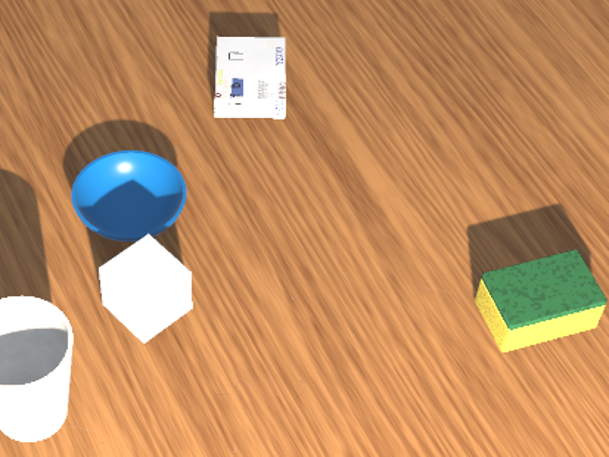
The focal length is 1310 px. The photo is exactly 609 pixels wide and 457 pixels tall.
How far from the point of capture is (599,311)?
1.098 metres

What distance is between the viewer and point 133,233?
3.769 ft

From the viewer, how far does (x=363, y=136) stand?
124.3cm

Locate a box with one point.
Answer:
[249, 77]

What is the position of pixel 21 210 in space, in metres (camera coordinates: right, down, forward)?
(-0.254, -0.017, 1.163)

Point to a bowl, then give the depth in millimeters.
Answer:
[129, 195], 1176 millimeters

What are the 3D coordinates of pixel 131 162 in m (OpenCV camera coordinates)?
(-0.156, -0.060, 1.180)

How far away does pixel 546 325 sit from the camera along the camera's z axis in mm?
1084

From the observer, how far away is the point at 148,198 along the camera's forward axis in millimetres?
1175

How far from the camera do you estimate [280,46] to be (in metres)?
1.277

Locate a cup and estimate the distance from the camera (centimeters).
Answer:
(21, 357), 102.6 centimeters

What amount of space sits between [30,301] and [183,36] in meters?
0.424

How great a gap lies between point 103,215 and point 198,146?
121 mm

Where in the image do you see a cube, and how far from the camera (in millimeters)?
(146, 288), 1051 millimeters

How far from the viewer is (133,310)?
105.6 cm

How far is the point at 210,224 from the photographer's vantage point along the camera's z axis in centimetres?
116.6
